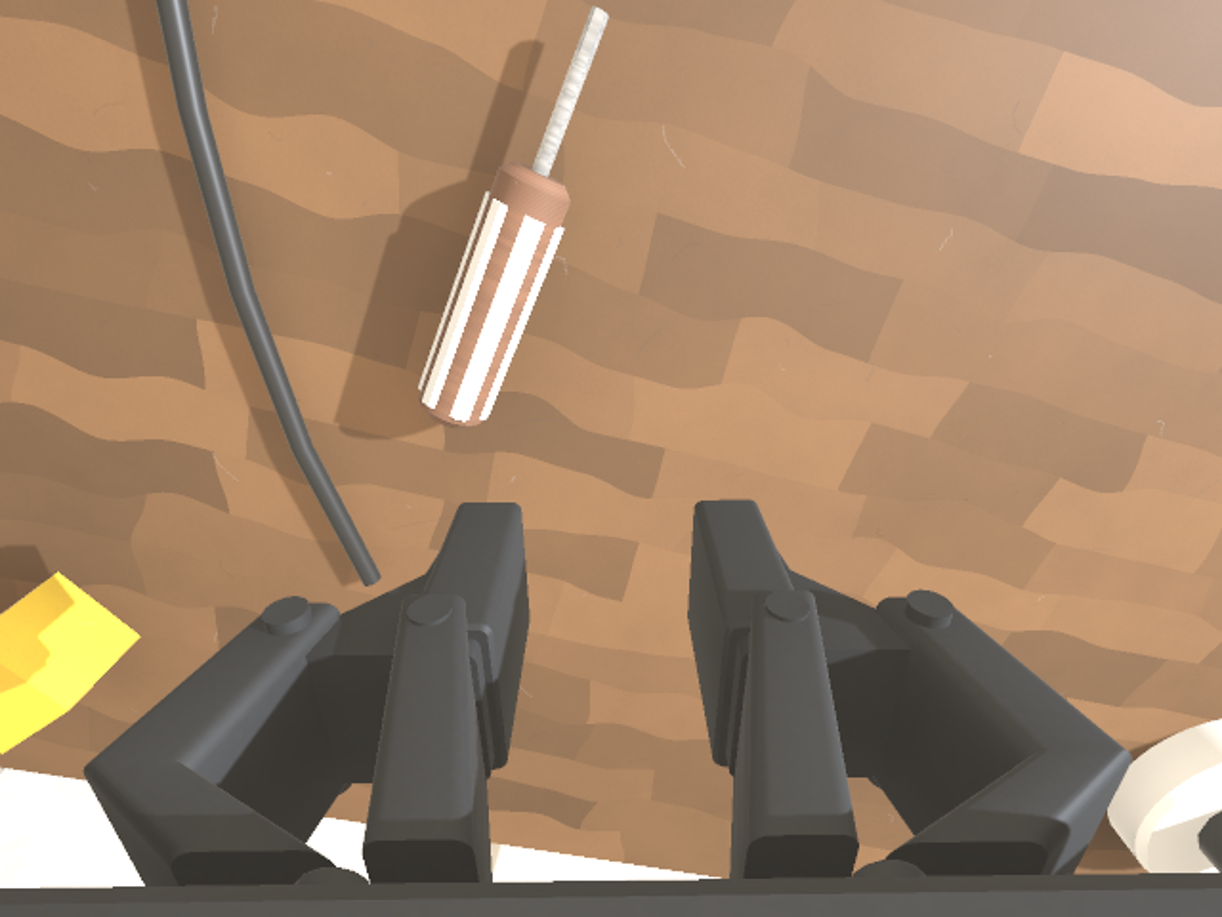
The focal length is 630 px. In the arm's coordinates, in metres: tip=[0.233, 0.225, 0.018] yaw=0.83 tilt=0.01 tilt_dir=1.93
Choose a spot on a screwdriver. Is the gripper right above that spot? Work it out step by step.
Screwdriver: pixel (503, 268)
Going straight down, the gripper lands at: (604, 353)
Error right in the image ≈ -0.027 m
Error up in the image ≈ 0.030 m
Image right, in the arm's axes = (cos(yaw), sin(yaw)) = (cos(0.83), sin(0.83)) = (0.675, 0.738)
Image up, in the arm's axes = (-sin(yaw), cos(yaw)) = (-0.738, 0.675)
Move = error right × image right + error up × image up = -0.027 × (0.675, 0.738) + 0.030 × (-0.738, 0.675) = (-0.040, 0.000) m
New position = tip + move = (0.233, 0.225) + (-0.040, 0.000) = (0.193, 0.225) m
Distance to move = √((-0.040)² + 0.000²) = 0.040 m
Lined up (within 0.02 m)? 0.040 ≥ 0.02, so no
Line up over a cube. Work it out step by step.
Cube: pixel (52, 656)
Going straight down, the gripper lands at: (604, 353)
Error right in the image ≈ -0.189 m
Error up in the image ≈ -0.097 m
Image right, in the arm's axes = (cos(yaw), sin(yaw)) = (cos(0.83), sin(0.83)) = (0.675, 0.738)
Image up, in the arm's axes = (-sin(yaw), cos(yaw)) = (-0.738, 0.675)
Move = error right × image right + error up × image up = -0.189 × (0.675, 0.738) + (-0.097) × (-0.738, 0.675) = (-0.056, -0.205) m
New position = tip + move = (0.233, 0.225) + (-0.056, -0.205) = (0.177, 0.020) m
Distance to move = √((-0.056)² + (-0.205)²) = 0.213 m
Lined up already (within 0.02 m)? 0.213 ≥ 0.02, so no
